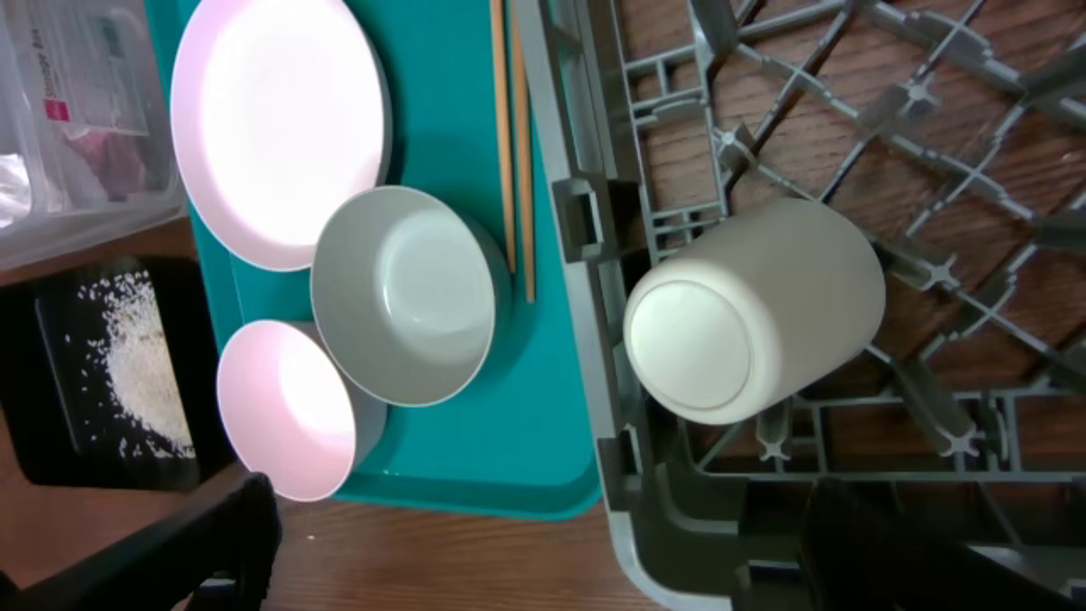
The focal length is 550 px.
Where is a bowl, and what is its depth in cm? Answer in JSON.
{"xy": [413, 289], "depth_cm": 34.3}
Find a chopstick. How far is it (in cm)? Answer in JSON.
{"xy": [521, 145], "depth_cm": 29.8}
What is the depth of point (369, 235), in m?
0.330
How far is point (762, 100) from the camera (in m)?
0.249
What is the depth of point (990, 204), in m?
0.221
